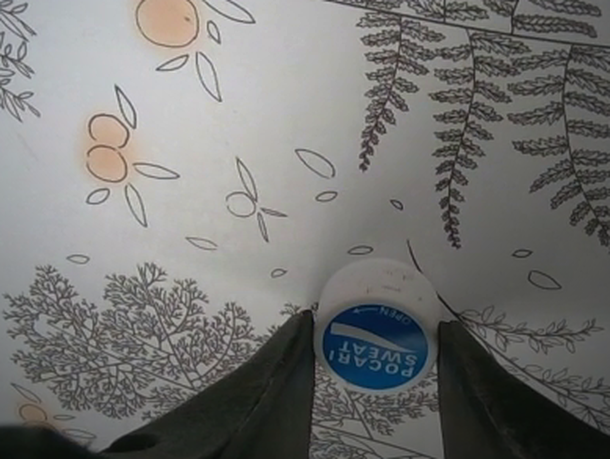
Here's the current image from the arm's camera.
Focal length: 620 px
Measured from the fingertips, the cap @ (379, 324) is 13 mm away.
